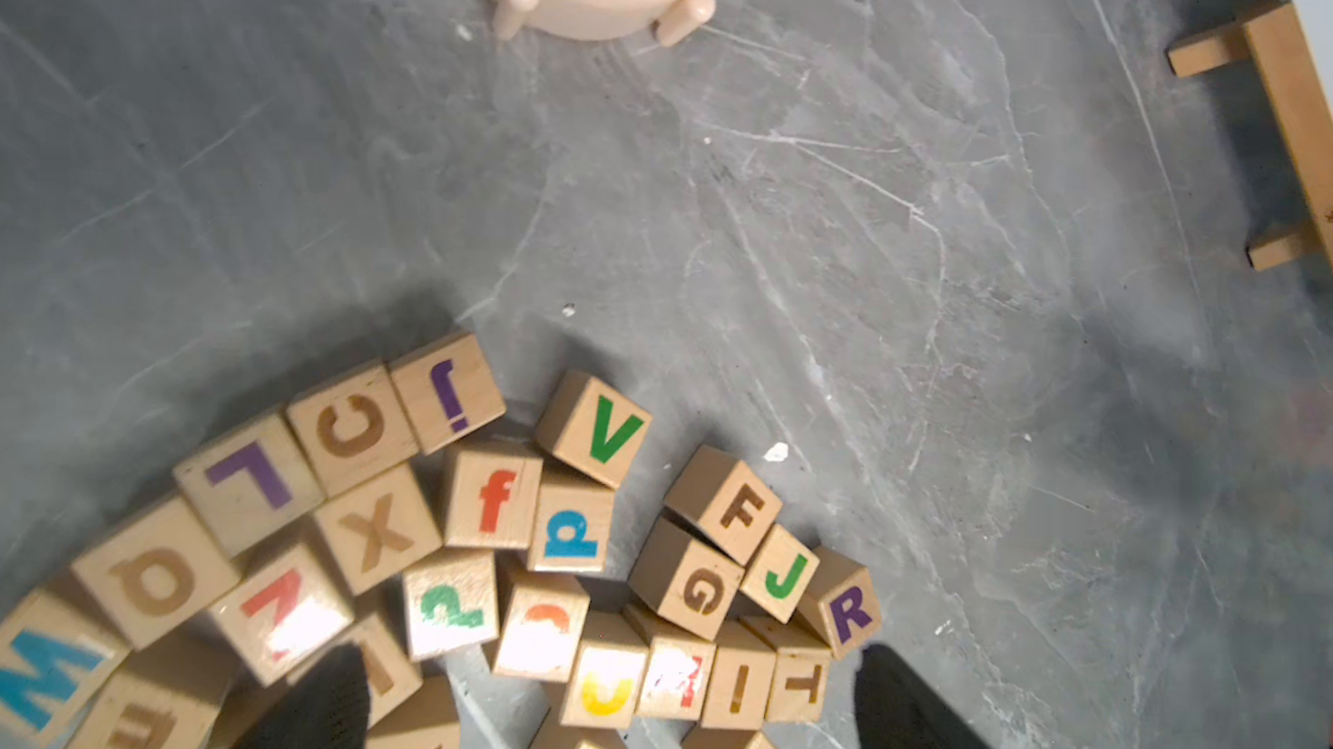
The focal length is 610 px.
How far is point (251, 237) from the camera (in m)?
0.20
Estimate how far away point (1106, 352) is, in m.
0.38
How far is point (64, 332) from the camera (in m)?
0.18
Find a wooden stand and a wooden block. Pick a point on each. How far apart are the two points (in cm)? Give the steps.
Wooden stand: pixel (1263, 38), depth ≈ 35.6 cm
Wooden block: pixel (592, 431), depth ≈ 21.5 cm
Gap across the image ≈ 43.3 cm
Depth gap = 35.6 − 21.5 = 14.1 cm
Total distance = √(gap across the image² + depth gap²) = √(43.3² + 14.1²) = 45.5 cm
